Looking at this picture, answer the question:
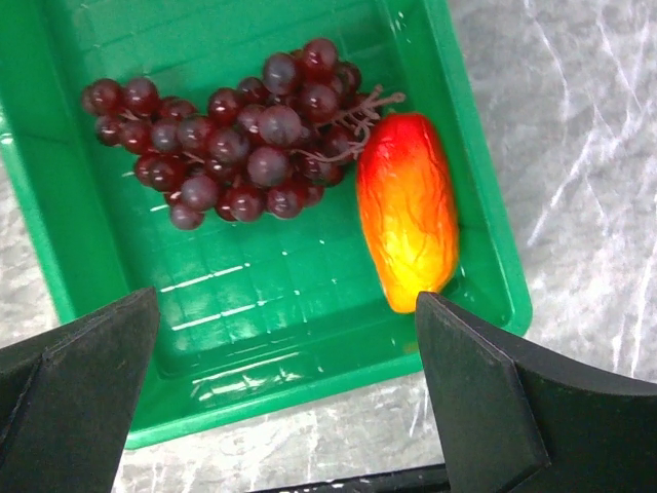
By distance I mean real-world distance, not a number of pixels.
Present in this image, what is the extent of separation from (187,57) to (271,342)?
19.5cm

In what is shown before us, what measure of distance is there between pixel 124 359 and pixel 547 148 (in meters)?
0.28

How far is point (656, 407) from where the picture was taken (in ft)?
0.17

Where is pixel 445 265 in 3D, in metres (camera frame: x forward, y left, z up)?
(0.253, -0.065, -0.011)

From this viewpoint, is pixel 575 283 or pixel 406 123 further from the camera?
pixel 575 283

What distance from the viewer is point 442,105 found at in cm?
23.9

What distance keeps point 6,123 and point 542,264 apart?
0.33 meters

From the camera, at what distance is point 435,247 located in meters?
0.25

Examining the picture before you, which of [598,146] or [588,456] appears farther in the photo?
[598,146]

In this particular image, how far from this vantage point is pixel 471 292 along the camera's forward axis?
28.1 cm

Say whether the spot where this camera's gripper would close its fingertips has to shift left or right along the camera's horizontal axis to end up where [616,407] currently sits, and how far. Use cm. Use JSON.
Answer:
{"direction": "right", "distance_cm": 5.0}

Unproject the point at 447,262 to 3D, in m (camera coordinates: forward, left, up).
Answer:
(0.253, -0.066, -0.009)

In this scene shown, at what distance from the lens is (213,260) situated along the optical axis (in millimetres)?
294

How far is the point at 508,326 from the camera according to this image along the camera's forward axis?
238mm

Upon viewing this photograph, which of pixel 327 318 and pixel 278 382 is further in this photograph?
pixel 327 318

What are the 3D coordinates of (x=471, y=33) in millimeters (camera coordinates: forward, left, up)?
(284, -90, 134)

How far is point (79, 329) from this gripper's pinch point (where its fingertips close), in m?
0.07

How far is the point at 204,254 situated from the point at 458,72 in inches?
7.35

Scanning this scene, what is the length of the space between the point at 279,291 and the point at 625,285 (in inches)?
8.93

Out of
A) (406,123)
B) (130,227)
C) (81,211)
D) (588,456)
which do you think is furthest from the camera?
(130,227)

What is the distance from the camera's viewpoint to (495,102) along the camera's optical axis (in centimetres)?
28.8

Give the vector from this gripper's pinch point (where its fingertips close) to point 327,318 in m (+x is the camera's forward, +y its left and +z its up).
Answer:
(0.150, -0.013, -0.030)

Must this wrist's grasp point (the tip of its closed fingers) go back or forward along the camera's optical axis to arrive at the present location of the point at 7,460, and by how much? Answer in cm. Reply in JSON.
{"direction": "back", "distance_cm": 7.7}

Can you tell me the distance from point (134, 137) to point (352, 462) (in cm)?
25.6

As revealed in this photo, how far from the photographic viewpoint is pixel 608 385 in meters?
0.07

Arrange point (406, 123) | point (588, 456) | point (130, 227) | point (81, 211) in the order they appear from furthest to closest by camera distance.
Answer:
point (130, 227)
point (81, 211)
point (406, 123)
point (588, 456)

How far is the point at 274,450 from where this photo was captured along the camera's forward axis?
310 mm
